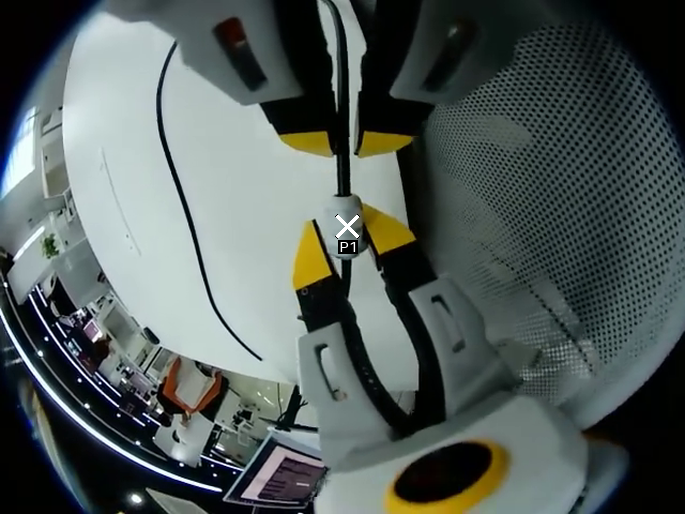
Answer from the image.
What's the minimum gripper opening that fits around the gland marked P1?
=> 0.021 m
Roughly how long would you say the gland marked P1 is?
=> 0.033 m
